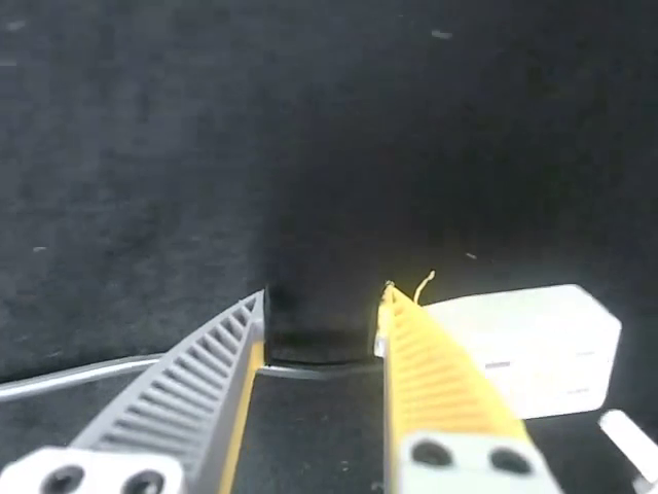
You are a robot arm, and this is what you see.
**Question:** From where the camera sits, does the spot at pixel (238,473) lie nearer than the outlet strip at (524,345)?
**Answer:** No.

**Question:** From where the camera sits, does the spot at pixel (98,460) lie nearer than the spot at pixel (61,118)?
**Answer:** Yes.

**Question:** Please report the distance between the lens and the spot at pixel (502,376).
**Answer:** The depth is 10.7cm.

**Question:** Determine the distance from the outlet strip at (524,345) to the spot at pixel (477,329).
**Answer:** The distance is about 1.0cm.

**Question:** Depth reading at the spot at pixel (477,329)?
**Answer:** It's roughly 11.0cm from the lens.

